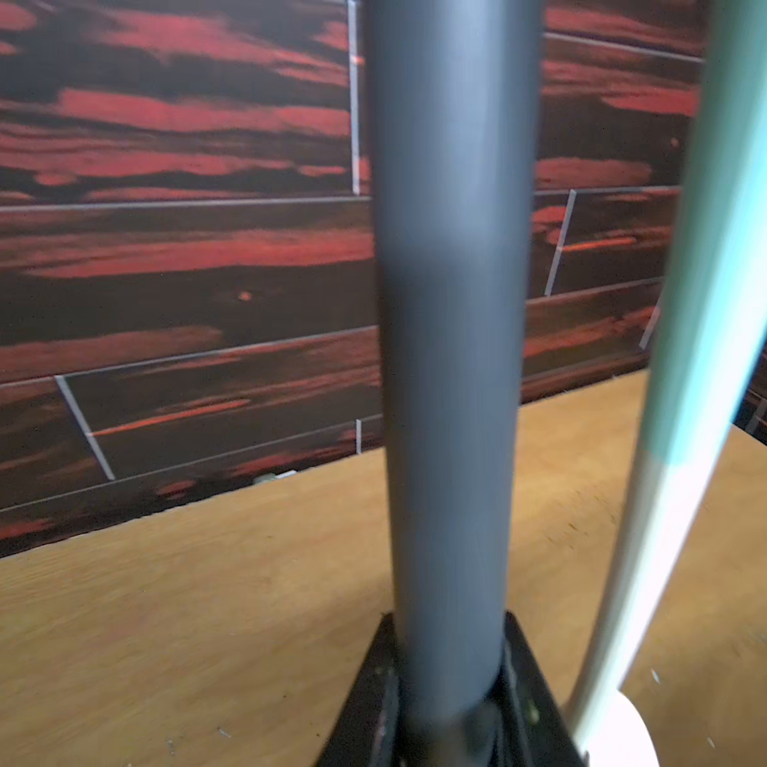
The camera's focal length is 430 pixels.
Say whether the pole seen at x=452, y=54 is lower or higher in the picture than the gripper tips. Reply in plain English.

In the picture, the pole seen at x=452, y=54 appears higher than the gripper tips.

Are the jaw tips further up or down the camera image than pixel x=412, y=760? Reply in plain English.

In the camera image, the jaw tips appear further up.

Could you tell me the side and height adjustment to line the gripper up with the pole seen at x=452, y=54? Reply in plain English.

Slide 0.0 inches right and 3.7 inches up.

